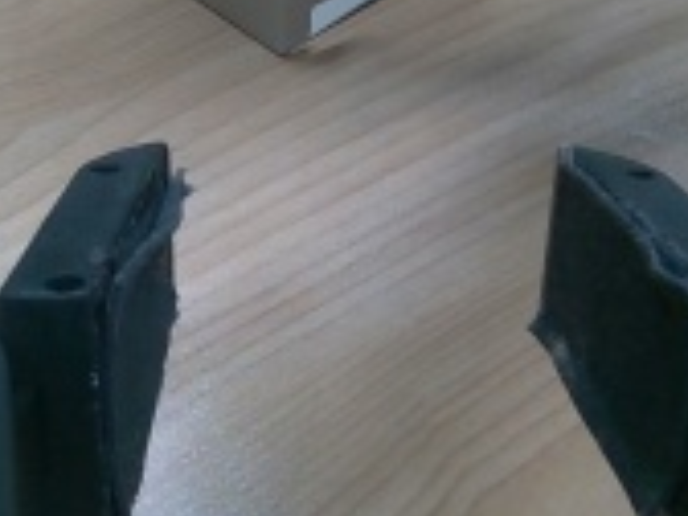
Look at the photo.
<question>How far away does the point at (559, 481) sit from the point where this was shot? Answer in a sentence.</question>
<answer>That's 6.0 inches.</answer>
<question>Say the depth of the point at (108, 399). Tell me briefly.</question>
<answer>Close to 2.9 inches.</answer>
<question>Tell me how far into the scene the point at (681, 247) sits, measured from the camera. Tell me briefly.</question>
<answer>Close to 3.2 inches.</answer>
